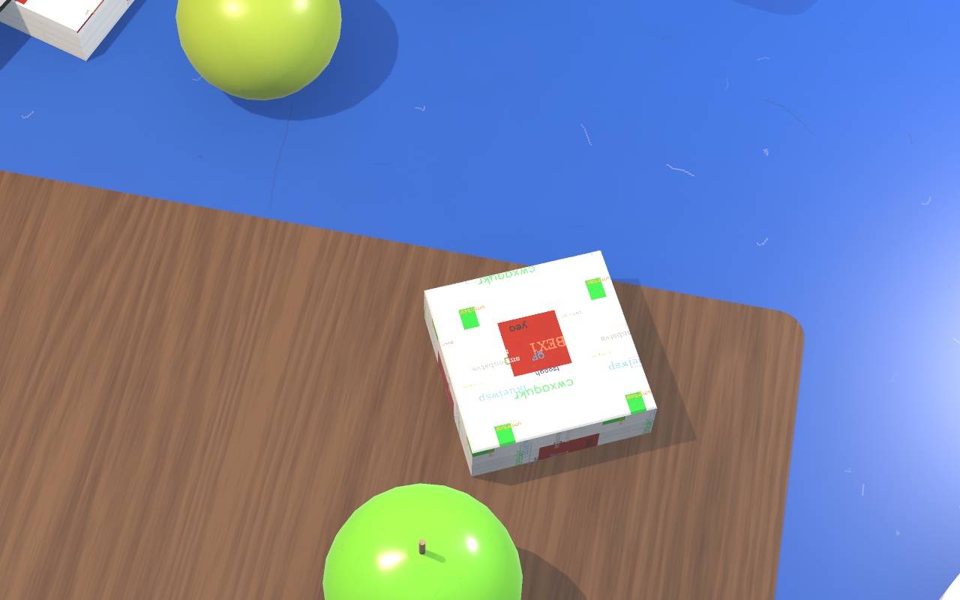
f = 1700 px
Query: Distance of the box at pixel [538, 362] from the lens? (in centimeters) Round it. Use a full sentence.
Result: The camera is separated from the box at pixel [538, 362] by 73 cm.
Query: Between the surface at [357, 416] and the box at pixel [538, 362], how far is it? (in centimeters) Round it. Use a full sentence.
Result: The real-world distance between the box at pixel [538, 362] and the surface at [357, 416] is approximately 8 cm.
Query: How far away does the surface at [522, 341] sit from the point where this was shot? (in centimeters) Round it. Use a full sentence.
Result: The z-distance from the camera to the surface at [522, 341] is 73 cm.
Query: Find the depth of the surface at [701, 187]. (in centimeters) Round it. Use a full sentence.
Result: The z-distance from the camera to the surface at [701, 187] is 81 cm.
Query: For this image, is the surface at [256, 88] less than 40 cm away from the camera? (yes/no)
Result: No.
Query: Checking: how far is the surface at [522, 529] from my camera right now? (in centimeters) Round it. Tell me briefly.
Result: The surface at [522, 529] sits 72 cm from the camera.
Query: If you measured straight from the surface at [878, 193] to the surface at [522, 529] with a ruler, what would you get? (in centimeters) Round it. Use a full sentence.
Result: The 3D distance between the surface at [878, 193] and the surface at [522, 529] comes to 24 cm.
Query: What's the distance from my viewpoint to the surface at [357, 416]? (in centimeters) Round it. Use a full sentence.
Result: The camera sees the surface at [357, 416] at a depth of 74 cm.
